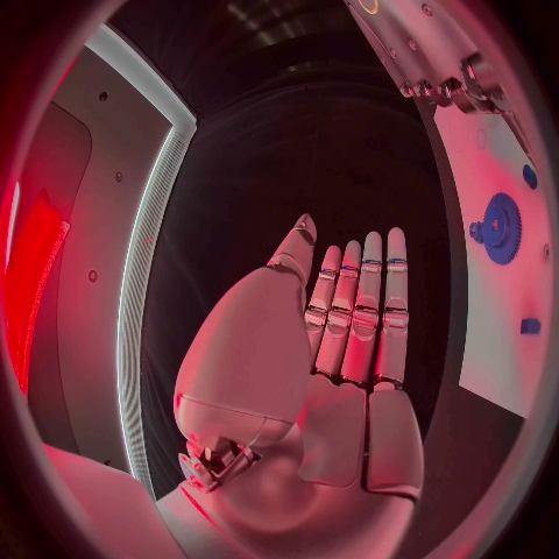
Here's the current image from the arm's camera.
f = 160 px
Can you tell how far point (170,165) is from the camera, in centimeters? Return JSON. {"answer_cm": 113.4}
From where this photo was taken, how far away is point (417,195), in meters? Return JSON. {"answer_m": 0.326}
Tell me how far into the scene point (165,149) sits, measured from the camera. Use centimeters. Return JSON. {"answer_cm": 107.4}
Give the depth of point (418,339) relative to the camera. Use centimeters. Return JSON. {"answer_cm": 30.8}
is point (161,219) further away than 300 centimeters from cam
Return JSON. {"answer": false}
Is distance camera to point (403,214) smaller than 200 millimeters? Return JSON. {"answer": false}
